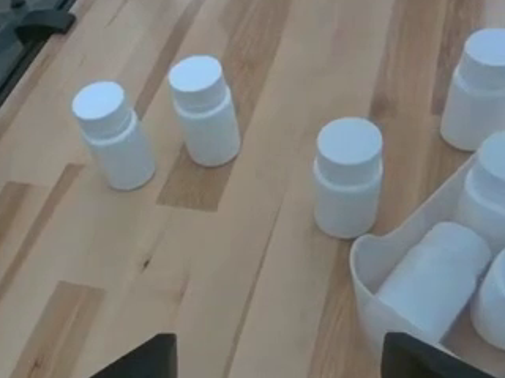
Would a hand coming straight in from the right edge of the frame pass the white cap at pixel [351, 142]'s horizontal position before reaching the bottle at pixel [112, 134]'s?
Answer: yes
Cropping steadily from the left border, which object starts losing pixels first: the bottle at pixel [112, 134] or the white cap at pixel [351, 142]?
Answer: the bottle
